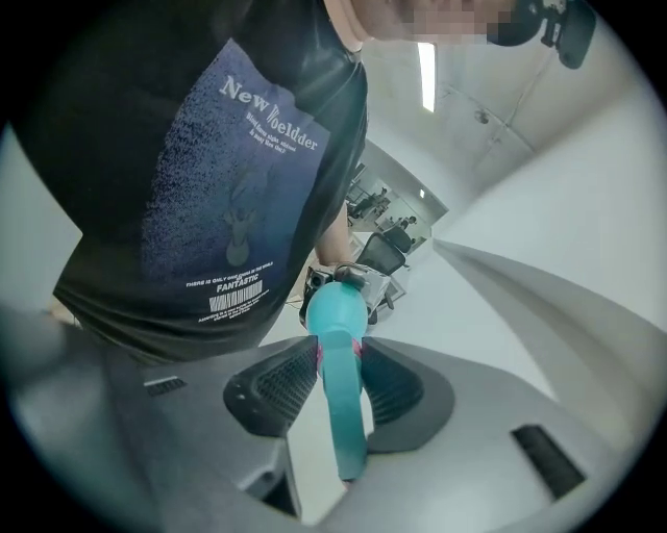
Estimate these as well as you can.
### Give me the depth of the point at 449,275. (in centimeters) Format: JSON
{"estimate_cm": 119.9}

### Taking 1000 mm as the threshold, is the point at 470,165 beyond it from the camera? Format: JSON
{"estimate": true}

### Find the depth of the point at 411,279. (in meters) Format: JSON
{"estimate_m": 2.104}

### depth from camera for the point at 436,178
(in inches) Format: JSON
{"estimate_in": 103.9}

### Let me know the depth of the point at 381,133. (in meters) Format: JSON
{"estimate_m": 2.922}

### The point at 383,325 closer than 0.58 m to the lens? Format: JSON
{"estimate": false}

